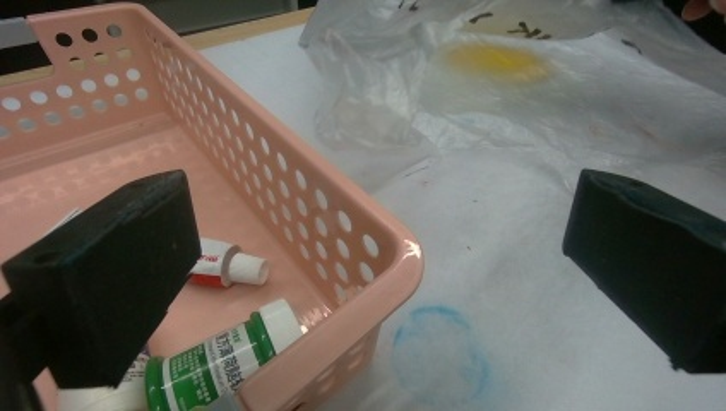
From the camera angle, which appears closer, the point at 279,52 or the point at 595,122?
the point at 595,122

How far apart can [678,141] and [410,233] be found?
0.315m

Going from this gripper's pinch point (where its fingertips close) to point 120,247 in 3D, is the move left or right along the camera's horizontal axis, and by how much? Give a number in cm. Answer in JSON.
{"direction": "left", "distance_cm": 4.4}

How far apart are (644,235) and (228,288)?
181 mm

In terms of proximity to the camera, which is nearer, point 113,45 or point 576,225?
point 576,225

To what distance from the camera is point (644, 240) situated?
0.214ft

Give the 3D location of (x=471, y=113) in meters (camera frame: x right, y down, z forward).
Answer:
(0.094, -0.080, 0.322)

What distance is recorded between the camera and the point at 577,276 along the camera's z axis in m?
0.210

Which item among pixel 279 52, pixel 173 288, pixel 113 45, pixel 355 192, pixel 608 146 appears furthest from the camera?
pixel 279 52

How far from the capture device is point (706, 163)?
0.938 feet

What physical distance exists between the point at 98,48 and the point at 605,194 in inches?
12.31

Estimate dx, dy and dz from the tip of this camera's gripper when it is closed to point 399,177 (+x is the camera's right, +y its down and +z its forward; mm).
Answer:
(21, -15, 155)

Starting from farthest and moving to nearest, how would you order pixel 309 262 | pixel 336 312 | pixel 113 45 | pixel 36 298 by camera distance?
1. pixel 113 45
2. pixel 309 262
3. pixel 336 312
4. pixel 36 298

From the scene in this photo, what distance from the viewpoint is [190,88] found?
228 mm

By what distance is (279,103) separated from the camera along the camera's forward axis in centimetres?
32.5

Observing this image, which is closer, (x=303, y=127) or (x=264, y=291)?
(x=264, y=291)

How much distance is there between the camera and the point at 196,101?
23.1 cm

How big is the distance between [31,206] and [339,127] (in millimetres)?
210

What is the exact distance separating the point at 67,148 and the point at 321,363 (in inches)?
11.16

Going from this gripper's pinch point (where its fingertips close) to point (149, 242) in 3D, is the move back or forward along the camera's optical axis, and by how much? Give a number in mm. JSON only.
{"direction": "back", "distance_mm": 41}

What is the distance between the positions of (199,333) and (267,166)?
86 mm

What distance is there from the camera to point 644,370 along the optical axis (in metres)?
0.174

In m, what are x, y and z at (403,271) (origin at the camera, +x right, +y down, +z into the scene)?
(0.012, 0.019, 0.109)

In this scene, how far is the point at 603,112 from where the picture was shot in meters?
0.334

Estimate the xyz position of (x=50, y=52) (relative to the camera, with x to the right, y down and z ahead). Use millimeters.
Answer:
(-204, -100, 241)

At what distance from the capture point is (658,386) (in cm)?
16.9

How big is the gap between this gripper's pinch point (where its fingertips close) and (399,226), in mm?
19
